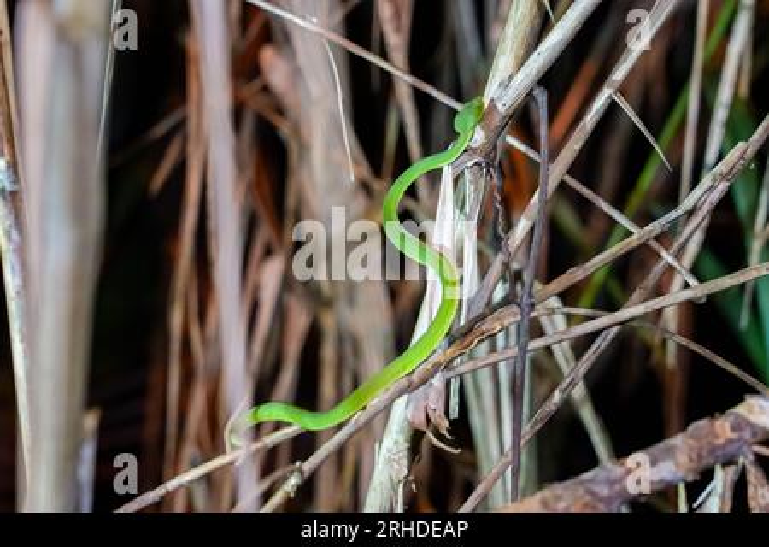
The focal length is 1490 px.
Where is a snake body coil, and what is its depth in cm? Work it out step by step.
Position in the image: (417, 255)
Edge pixels: (318, 429), (482, 105)
Apparent span = sqrt((482 - 318)^2 + (429 - 105)^2) = 363 px
Actual span: about 28.9 cm
Distance = focal length * actual span / apparent span = 1490 * 28.9 / 363 = 118.6 cm
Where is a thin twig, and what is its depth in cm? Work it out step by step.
Position in the image: (528, 286)
Edge pixels: (511, 498), (542, 88)
Apparent span = sqrt((542 - 511)^2 + (498 - 88)^2) = 411 px
Actual span: about 29.0 cm
Distance = focal length * actual span / apparent span = 1490 * 29.0 / 411 = 105.1 cm
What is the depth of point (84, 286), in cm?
79.5
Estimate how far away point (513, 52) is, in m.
1.096
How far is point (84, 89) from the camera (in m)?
0.768
